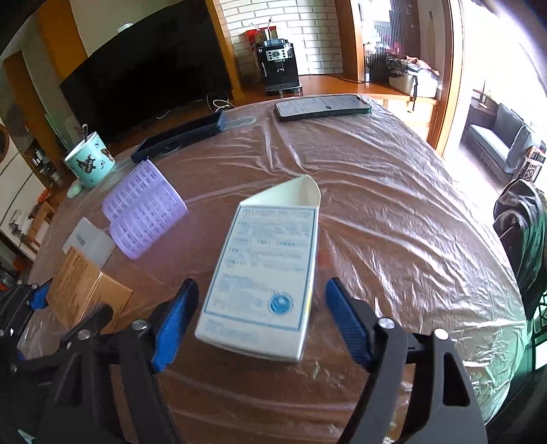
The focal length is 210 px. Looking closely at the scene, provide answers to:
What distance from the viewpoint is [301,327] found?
0.073 m

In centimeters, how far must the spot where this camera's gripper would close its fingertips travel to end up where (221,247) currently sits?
4.7

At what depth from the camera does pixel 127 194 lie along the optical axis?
164mm

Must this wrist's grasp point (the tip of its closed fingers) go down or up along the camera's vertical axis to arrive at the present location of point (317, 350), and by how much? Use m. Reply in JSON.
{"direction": "down", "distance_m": 0.030}

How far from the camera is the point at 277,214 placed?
10.0 cm

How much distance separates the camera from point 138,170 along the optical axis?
0.170 m

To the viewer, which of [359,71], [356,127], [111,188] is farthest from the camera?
[359,71]

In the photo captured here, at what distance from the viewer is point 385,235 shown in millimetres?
132

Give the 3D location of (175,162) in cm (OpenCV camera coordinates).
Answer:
(-11.4, -8.8, 24.4)

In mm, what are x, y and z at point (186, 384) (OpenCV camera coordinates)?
(-48, 96, 98)

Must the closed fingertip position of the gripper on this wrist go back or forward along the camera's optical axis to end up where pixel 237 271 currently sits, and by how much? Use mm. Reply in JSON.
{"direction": "back", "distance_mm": 40}

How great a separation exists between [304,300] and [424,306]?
3.53 inches

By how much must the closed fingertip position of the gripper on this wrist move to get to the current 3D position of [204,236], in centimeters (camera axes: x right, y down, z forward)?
(-4.8, -3.2, 3.4)

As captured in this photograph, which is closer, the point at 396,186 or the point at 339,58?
the point at 396,186

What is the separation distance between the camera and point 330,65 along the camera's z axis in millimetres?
1186

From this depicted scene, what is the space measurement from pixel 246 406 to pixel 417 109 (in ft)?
5.277

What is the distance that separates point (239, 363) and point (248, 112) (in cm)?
32.2

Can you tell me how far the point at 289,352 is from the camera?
0.068 meters

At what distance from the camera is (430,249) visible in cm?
11.6

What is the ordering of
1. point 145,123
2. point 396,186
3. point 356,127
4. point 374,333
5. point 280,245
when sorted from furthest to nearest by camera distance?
point 145,123 → point 356,127 → point 396,186 → point 280,245 → point 374,333

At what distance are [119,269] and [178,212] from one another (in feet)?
0.265

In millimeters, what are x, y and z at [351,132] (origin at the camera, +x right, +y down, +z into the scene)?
(105, -117, 214)

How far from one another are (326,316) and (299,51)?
170.3cm

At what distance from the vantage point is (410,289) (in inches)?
4.18

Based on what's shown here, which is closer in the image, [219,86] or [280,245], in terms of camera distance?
[280,245]

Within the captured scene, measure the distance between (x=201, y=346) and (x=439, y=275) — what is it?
0.166m

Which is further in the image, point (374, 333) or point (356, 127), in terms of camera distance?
point (356, 127)
